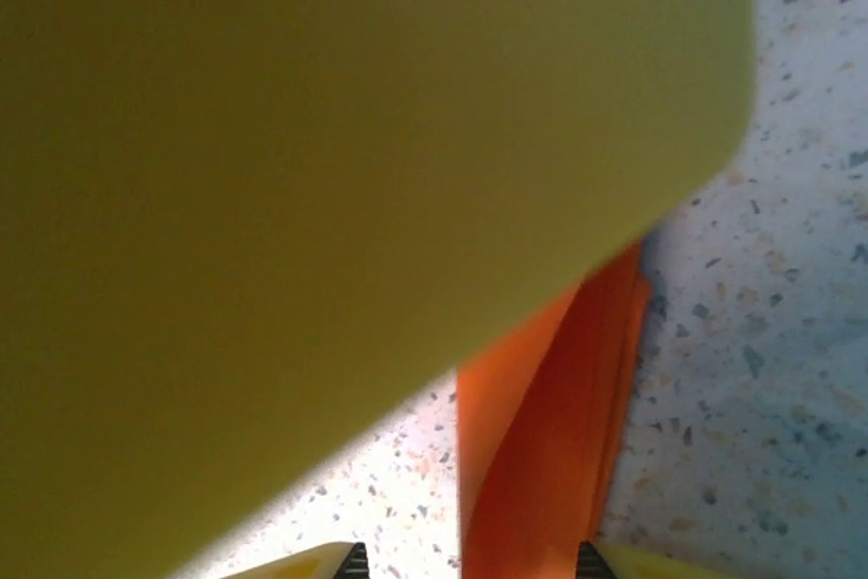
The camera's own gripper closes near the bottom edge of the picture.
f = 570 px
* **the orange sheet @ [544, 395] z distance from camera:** 10.0 centimetres.
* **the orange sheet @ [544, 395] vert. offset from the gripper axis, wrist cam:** Up by 2.2 centimetres.
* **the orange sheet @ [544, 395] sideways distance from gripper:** Right by 1.3 centimetres.
